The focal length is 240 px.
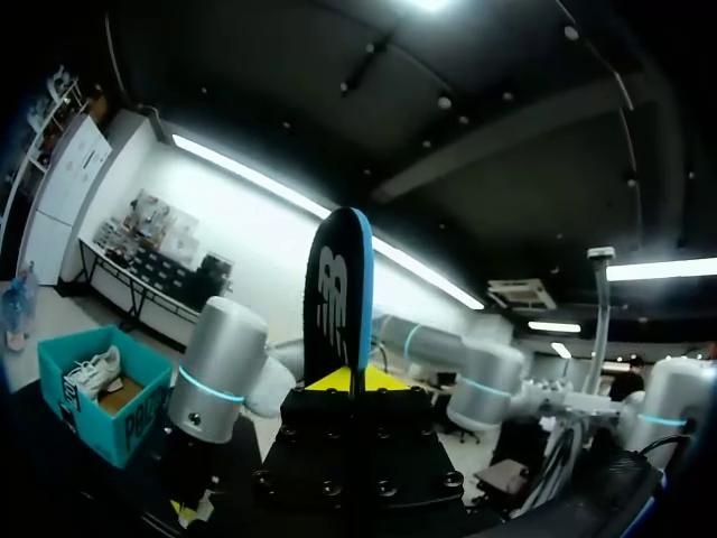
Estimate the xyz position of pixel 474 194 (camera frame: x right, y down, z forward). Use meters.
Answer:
(1.485, -1.043, 2.685)

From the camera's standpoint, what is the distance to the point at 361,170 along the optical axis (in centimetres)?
302.4

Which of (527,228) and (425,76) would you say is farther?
(527,228)

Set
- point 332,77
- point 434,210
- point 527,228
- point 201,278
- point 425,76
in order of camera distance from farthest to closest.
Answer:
point 434,210, point 527,228, point 201,278, point 332,77, point 425,76

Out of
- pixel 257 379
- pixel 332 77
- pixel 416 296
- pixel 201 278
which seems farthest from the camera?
pixel 416 296

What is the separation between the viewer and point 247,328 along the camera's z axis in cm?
25.7

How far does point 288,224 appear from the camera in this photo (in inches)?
122.24

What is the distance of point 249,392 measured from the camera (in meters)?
0.264

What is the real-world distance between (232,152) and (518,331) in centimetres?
673.4

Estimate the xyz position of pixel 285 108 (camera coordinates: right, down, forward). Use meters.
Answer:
(-0.899, -2.014, 2.237)

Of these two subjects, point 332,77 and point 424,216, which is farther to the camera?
point 424,216

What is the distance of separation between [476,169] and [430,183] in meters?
0.696

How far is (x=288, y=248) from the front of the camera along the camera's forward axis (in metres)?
3.063

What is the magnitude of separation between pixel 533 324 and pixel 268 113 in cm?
601.6

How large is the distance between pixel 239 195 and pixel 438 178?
8.706 ft

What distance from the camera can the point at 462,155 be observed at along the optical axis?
1782mm

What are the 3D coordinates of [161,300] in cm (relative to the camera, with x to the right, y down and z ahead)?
(-256.3, 33.5, 226.4)

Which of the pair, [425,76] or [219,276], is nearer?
[425,76]

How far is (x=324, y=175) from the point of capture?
305.1 centimetres

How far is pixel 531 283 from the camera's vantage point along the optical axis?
2.773 metres

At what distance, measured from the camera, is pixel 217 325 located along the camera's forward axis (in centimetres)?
23.9

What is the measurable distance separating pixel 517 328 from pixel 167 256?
6.852 metres

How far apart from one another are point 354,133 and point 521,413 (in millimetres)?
2855
